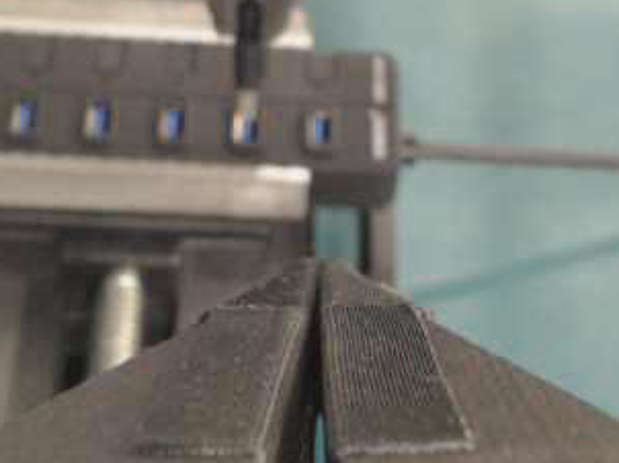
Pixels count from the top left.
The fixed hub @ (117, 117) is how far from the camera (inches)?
14.5 in
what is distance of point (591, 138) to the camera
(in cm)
44.4 cm
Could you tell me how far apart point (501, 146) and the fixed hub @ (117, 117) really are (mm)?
121 mm
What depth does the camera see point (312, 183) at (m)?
0.370 m
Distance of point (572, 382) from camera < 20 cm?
No
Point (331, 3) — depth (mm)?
470 mm
